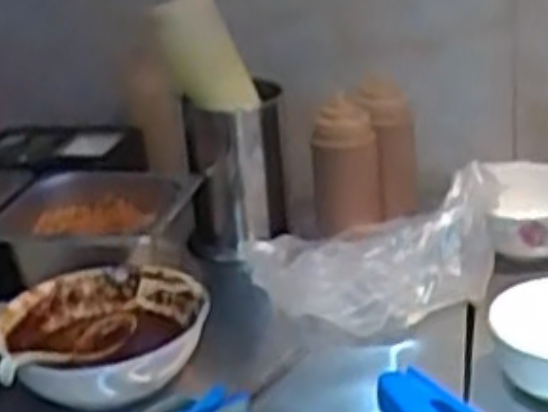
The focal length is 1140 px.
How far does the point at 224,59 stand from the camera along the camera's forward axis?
1156 mm

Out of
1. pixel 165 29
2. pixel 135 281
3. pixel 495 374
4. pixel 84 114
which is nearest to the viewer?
pixel 495 374

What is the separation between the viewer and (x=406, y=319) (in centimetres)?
100.3

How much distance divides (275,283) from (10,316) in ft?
0.78

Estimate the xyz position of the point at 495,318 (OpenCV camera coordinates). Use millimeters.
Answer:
(194, 98, 982)

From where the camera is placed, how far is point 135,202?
47.46 inches

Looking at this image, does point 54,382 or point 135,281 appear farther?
point 135,281

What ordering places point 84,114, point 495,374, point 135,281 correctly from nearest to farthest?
point 495,374, point 135,281, point 84,114

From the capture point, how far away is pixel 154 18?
119.3 cm

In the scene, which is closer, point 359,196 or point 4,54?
point 359,196

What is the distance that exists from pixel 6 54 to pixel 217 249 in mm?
350

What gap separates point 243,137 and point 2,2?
33.2 centimetres

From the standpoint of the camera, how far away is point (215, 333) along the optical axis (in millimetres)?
1124

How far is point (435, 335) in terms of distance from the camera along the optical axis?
100.8 cm

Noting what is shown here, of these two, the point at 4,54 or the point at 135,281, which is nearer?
the point at 135,281

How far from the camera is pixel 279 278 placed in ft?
3.32

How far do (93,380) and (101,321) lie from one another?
0.361 ft

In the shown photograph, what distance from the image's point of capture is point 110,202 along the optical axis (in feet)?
3.98

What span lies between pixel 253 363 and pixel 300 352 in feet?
0.23

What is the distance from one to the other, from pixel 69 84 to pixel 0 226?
0.30 metres

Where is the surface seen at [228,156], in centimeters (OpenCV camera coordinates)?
(-4.6, -5.1, 117.3)

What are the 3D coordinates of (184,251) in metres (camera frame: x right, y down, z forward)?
(-0.091, 0.047, 1.192)

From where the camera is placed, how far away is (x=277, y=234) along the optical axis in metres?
1.15
